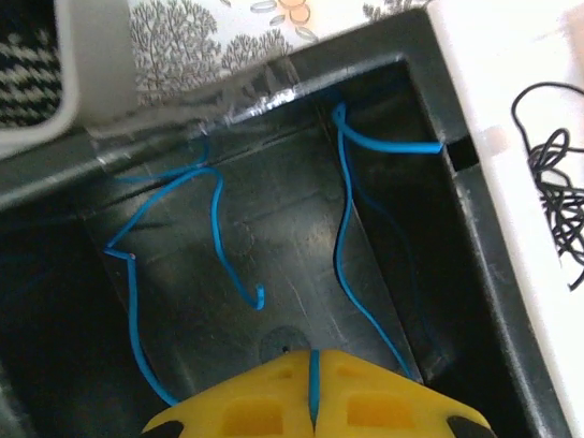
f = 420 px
(1) How far is the black bin at [281, 208] from me, looking through this camera? (Unit: metres) A rough figure will do. Tell me briefly.
Solution: Close to 0.17 meters.
(2) Between the surface at [568, 427] and the surface at [145, 382], which is further from where the shot was taken? Tell me briefly.
Solution: Probably the surface at [145, 382].
(3) how much farther is the surface at [220, 186] compared to the surface at [42, 387]
(Unit: metres) A rough figure will do. Tell me briefly.
Solution: Something like 0.07 meters.
(4) For the log: distance between the black bin at [281, 208] and the surface at [145, 382]? (Unit: metres) A rough figure will do. Tell me briefly.
Solution: It comes to 0.08 meters.
(5) Let me know the depth of the surface at [143, 31]. (Unit: metres) A rough figure will do. Tell me briefly.
Solution: 0.16 meters, roughly.
(6) Given 0.04 meters, is the surface at [410, 141] nearer the camera than that? True or false?
Solution: False.
(7) How far is the surface at [363, 395] from where the picture was taken? (Unit: metres) A rough figure will do. Tell me briefly.
Solution: I'd estimate 0.07 meters.
(8) How far is the surface at [568, 427] located from the surface at [410, 141]? (Unit: metres) A rough figure will do. Tell me briefly.
Solution: Best guess: 0.08 meters.
